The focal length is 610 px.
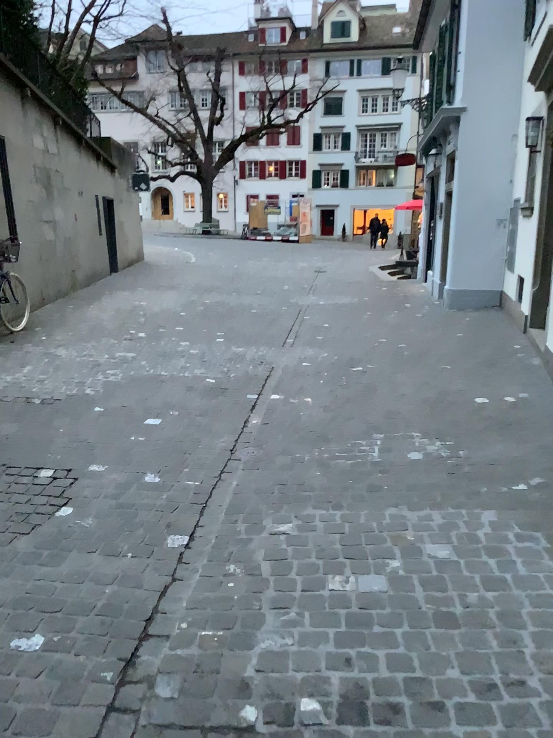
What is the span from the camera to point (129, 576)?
93.1 inches

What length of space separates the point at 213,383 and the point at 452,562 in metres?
2.94

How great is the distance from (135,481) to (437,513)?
1536mm

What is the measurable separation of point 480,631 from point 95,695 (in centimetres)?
122

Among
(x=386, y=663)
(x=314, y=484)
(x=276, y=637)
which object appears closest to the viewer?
(x=386, y=663)

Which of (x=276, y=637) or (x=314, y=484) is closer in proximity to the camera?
(x=276, y=637)

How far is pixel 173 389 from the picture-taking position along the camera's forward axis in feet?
15.8

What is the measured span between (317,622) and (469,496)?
1.19m

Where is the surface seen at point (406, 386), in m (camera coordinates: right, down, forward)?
(1.01, 0.20, 4.70)

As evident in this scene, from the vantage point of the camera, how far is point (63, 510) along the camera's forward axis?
9.41 ft

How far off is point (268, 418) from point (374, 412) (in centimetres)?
73

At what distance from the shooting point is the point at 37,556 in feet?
8.13

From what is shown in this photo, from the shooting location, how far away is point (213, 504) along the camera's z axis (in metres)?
2.98

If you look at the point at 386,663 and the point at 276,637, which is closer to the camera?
the point at 386,663

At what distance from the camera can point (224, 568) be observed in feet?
7.95

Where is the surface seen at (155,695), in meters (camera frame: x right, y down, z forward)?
(-0.35, 0.98, 1.79)

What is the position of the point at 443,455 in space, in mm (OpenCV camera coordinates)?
(938, 527, 3396)

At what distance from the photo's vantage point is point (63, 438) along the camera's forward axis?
377 centimetres

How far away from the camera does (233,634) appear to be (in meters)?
2.03

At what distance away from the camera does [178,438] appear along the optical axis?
379 centimetres

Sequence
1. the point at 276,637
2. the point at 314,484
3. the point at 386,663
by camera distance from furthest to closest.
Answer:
the point at 314,484
the point at 276,637
the point at 386,663

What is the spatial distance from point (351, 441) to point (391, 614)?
64.7 inches
